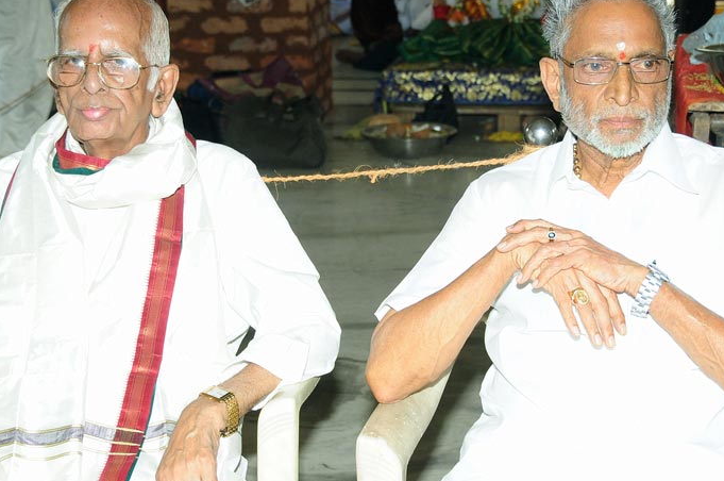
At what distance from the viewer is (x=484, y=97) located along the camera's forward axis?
819 centimetres

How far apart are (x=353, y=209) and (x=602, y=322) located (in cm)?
457

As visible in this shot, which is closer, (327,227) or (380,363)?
(380,363)

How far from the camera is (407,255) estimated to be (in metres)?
5.60

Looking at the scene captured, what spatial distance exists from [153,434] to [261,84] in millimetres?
5817

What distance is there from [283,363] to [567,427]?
57 cm

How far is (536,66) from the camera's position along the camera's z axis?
8.16 metres

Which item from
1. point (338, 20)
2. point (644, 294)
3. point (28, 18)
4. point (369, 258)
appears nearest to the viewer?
point (644, 294)

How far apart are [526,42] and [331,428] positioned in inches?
208

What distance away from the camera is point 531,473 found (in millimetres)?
2117

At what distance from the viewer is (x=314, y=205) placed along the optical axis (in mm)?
6668

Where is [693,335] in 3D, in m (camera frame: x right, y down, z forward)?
(0.60, 0.17, 1.95)

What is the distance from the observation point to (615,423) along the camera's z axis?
208cm

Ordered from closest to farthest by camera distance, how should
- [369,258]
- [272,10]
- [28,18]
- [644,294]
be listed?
[644,294], [369,258], [28,18], [272,10]

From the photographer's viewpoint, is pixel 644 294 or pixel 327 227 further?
pixel 327 227

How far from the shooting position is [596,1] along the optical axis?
2.22 meters

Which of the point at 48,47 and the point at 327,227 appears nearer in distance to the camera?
the point at 327,227

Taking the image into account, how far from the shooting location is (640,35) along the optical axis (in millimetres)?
2195

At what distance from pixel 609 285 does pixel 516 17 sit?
6.94 meters

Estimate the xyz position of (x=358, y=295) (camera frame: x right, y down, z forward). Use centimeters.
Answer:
(-1, 25, 503)

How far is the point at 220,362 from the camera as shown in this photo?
7.44 ft

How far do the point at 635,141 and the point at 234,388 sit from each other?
3.11ft

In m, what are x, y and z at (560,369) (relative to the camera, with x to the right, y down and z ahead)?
(0.39, 0.26, 2.14)
